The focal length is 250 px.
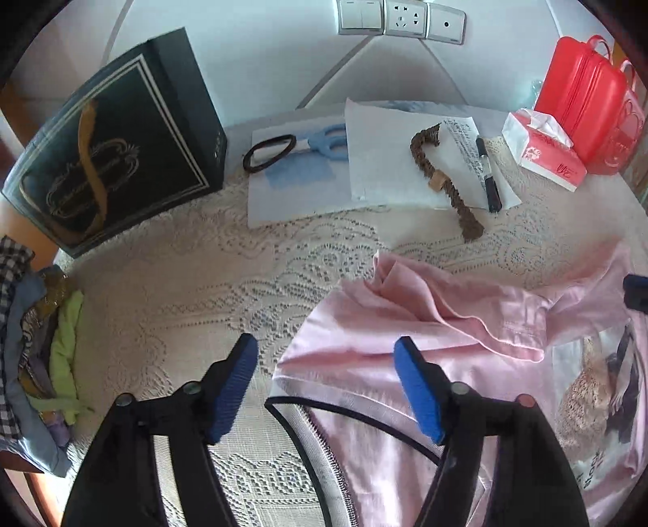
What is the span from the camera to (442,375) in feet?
0.26

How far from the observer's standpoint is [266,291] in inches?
7.30

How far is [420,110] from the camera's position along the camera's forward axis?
28.4cm

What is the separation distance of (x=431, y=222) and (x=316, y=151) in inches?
5.47

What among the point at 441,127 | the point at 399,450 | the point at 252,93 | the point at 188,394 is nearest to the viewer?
the point at 188,394

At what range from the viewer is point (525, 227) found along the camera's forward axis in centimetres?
19.0

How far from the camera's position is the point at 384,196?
211mm

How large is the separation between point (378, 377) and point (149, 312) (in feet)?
0.66

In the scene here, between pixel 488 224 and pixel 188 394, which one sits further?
pixel 488 224

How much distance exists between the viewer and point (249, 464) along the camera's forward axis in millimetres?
131

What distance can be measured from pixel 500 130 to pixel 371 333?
37.1 cm

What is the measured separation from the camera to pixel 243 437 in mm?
140

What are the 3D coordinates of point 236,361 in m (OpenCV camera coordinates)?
(-0.034, 0.034, 0.088)

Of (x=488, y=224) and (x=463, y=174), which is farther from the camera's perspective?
(x=463, y=174)

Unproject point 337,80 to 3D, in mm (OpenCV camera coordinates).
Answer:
(25, -361, 361)

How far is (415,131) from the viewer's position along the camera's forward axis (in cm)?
24.1

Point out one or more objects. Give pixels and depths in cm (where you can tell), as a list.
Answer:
- dark box (118, 142)
- lace tablecloth (202, 276)
- pen (488, 178): 20.9 cm
- tissue pack (543, 149)
- pink T-shirt (465, 336): 13.9 cm

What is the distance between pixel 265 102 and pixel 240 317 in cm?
41.4
